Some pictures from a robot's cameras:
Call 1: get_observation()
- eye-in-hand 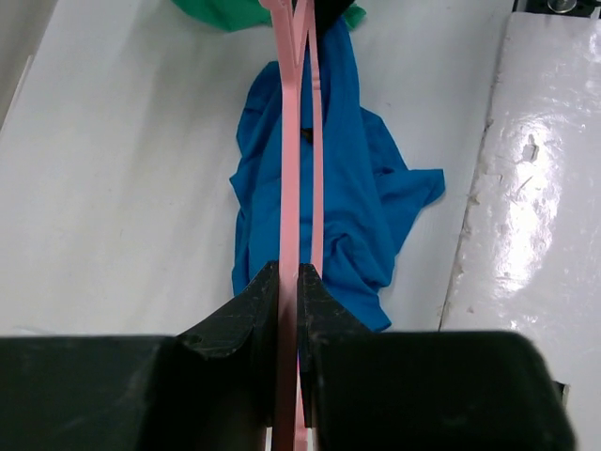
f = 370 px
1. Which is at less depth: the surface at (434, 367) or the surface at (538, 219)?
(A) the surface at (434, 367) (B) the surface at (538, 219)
A
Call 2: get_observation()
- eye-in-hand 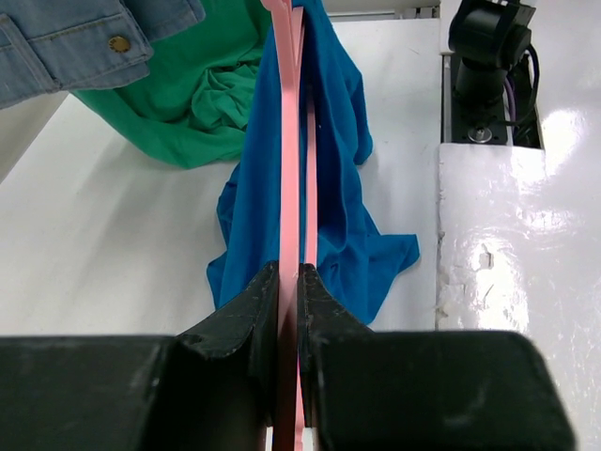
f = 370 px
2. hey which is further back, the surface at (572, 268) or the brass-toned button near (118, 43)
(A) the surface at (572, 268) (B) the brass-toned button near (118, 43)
A
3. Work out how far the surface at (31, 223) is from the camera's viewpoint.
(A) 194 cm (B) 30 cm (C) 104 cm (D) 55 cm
D
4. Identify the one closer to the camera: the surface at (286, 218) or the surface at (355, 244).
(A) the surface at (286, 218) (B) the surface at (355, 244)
A
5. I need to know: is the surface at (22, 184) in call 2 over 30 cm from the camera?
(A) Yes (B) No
A
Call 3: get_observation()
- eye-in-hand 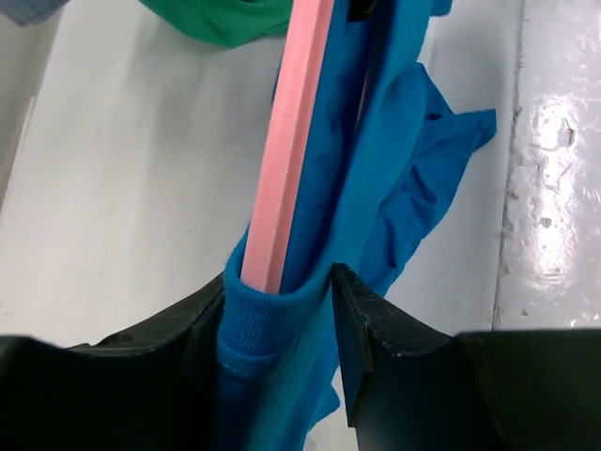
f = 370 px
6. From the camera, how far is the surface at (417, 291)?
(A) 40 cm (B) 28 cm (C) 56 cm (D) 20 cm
A
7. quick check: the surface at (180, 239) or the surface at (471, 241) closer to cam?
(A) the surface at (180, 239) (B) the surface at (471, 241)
B
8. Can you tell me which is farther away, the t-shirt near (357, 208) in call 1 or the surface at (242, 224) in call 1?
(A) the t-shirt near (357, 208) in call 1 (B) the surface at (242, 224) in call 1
B
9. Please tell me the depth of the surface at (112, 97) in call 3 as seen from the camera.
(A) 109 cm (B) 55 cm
B
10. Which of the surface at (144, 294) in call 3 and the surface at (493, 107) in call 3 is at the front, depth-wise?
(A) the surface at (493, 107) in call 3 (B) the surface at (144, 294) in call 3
A
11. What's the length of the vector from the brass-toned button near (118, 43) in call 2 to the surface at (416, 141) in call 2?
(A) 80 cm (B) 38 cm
B
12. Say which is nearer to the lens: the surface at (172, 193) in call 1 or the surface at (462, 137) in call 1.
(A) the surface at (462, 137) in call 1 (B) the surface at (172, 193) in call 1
A
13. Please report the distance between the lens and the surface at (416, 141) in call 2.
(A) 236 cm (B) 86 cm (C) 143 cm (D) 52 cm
D
